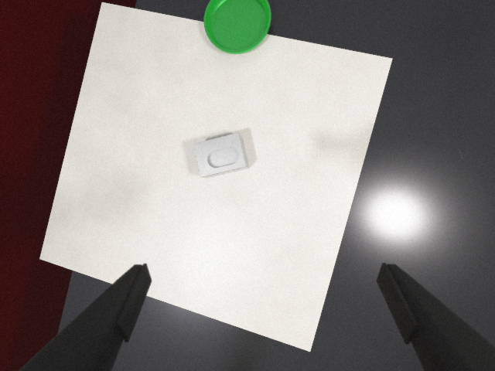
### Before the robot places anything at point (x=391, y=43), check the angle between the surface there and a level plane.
About 0°

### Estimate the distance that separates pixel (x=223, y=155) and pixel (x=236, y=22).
About 0.19 metres

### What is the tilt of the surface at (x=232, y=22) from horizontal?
About 0°

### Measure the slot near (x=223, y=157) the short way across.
About 0.02 metres

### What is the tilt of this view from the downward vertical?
About 8°

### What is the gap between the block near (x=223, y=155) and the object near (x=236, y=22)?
About 0.11 metres

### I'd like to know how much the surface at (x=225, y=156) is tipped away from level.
About 0°

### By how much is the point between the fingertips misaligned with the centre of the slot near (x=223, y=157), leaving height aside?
About 0.10 metres

